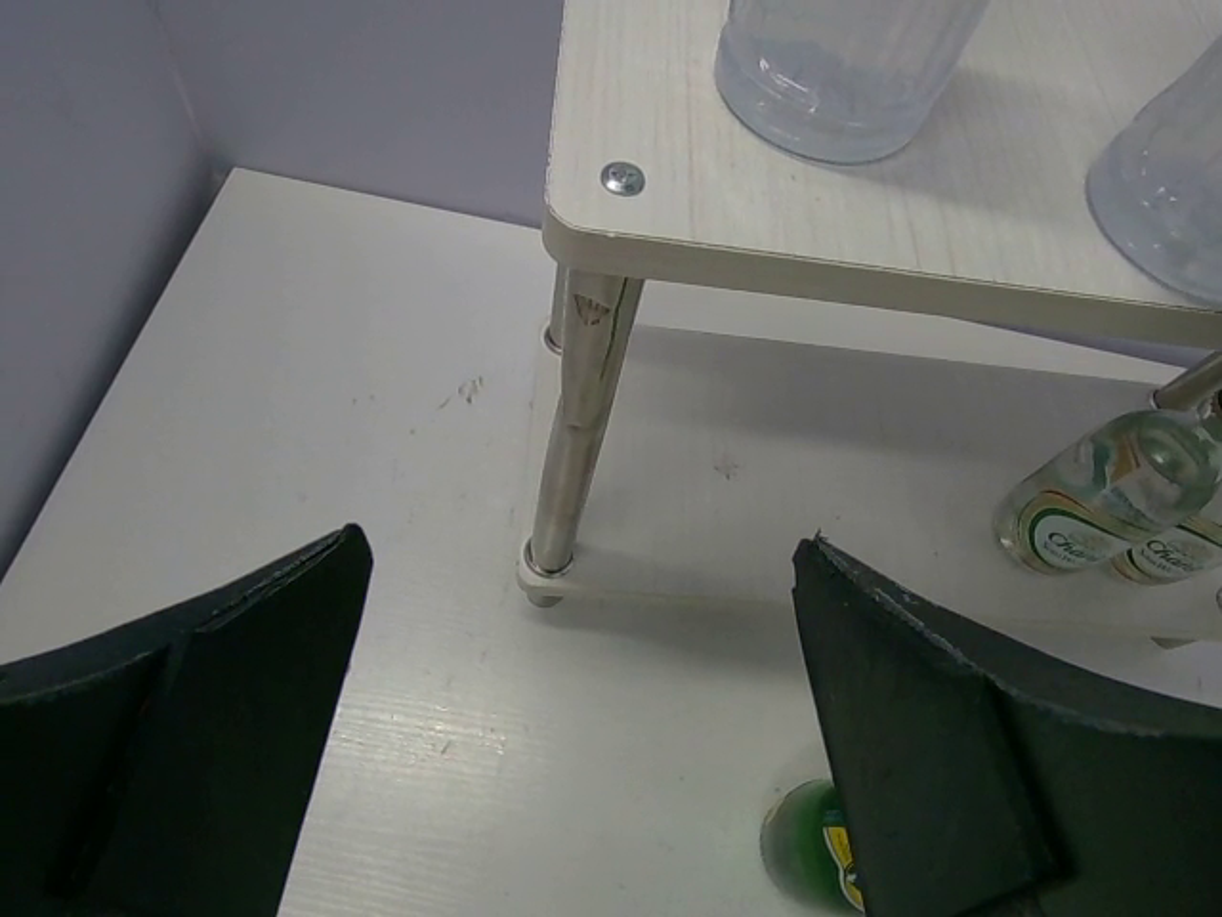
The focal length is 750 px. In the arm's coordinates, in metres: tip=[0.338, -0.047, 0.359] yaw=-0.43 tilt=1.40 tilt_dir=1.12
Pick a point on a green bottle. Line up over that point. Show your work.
Green bottle: pixel (804, 835)
Spot straight below the gripper: (506, 774)
Gap right in the image ≈ 0.151 m
Gap up in the image ≈ -0.034 m
Image right, in the arm's axes = (cos(yaw), sin(yaw)) = (cos(-0.43), sin(-0.43)) = (0.909, -0.417)
Image up, in the arm's axes = (-sin(yaw), cos(yaw)) = (0.417, 0.909)
Move = gap right × image right + gap up × image up = 0.151 × (0.909, -0.417) + (-0.034) × (0.417, 0.909) = (0.123, -0.094) m
Target = tip + move = (0.338, -0.047) + (0.123, -0.094) = (0.461, -0.141) m
Length of the move = √(0.123² + (-0.094)²) = 0.155 m
Already lined up (within 0.02 m)? 0.155 ≥ 0.02, so no
